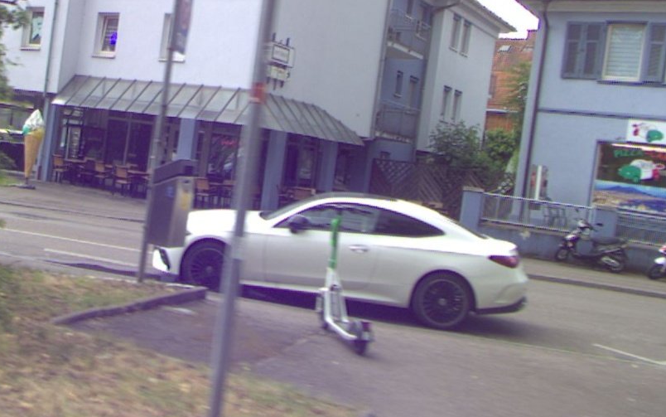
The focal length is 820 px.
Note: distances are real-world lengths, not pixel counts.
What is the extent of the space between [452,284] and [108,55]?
17707mm

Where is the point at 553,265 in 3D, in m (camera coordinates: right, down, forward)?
(5.09, 1.27, 21.09)

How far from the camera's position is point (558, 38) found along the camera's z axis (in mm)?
26107

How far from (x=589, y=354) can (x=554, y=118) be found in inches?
664

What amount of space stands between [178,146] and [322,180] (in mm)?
5589

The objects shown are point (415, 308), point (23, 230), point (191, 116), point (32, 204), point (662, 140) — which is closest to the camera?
point (415, 308)

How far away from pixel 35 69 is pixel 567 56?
16388 mm

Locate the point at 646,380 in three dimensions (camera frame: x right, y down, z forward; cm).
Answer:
(289, 154, 864)

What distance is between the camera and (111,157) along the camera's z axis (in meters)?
27.6

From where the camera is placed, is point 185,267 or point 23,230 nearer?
point 185,267

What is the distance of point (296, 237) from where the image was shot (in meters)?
10.4

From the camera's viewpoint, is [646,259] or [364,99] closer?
[646,259]

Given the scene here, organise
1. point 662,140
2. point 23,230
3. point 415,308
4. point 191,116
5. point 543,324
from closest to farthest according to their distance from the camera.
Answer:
1. point 415,308
2. point 543,324
3. point 23,230
4. point 191,116
5. point 662,140

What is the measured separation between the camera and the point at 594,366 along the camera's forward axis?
30.2 feet

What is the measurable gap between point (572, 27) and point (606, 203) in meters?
5.06

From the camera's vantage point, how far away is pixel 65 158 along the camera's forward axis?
26.8 m

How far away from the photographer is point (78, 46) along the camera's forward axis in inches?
988

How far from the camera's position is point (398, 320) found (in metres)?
10.8

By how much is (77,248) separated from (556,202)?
17.2m

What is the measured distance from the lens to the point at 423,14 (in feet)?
109

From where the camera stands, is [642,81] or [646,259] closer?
[646,259]

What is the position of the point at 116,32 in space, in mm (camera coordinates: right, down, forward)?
(-6841, -5356, 24946)

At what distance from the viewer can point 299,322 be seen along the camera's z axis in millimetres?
8255
